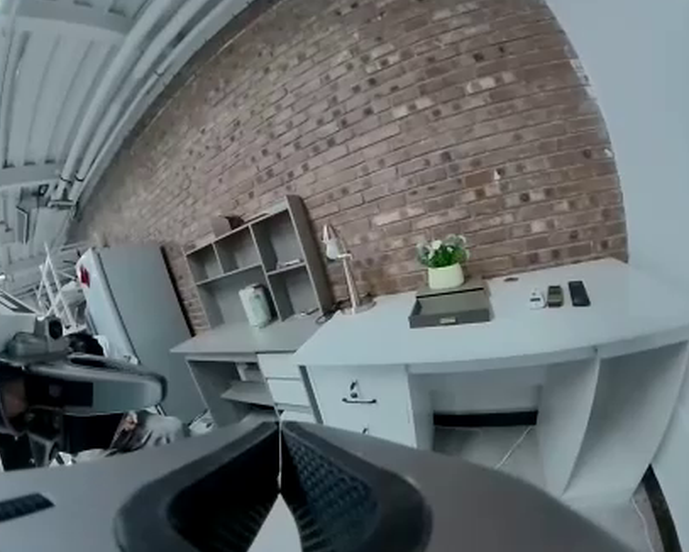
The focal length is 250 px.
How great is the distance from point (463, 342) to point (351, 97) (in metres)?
1.09

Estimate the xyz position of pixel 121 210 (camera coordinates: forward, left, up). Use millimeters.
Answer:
(1884, 2128, 710)

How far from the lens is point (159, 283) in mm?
1628

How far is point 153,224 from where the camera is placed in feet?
5.70

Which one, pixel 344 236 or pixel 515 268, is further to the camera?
pixel 344 236

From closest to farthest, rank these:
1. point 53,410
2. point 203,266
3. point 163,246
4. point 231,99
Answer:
point 53,410, point 231,99, point 203,266, point 163,246

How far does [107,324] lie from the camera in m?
1.31

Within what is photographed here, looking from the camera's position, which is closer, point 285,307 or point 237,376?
point 285,307

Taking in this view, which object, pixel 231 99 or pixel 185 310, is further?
pixel 185 310

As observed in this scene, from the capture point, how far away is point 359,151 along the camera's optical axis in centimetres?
113.1

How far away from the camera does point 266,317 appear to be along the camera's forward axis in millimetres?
1349

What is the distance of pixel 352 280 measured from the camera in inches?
44.47

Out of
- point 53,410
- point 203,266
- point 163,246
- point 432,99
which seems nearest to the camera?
point 53,410

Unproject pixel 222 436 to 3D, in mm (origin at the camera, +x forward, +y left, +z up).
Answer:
(74, 41, -58)

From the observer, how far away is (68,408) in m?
0.10

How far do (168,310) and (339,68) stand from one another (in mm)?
1922

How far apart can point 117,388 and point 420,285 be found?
1.18 meters

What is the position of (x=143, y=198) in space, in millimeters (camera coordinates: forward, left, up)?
(1716, 1660, 710)

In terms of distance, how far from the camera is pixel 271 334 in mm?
1188

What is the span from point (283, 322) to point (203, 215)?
36.09 inches

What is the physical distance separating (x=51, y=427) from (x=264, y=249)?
1.25 meters

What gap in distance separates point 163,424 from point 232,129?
1.58m

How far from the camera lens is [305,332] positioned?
3.571ft
